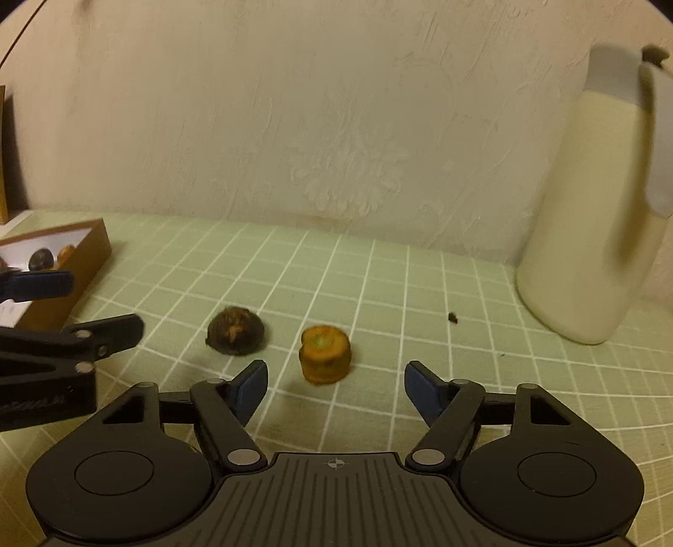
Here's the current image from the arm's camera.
Query: distance from camera to the orange fruit chunk @ (324,353)? Reply in plain English.
Result: Close to 188 mm.
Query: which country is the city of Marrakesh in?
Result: Marrakesh is in Morocco.
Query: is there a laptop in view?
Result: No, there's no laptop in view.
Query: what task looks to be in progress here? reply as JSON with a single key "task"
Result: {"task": "picking up small objects from the table"}
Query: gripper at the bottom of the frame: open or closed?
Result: open
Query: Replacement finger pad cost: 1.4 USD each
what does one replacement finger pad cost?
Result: 1.4 USD
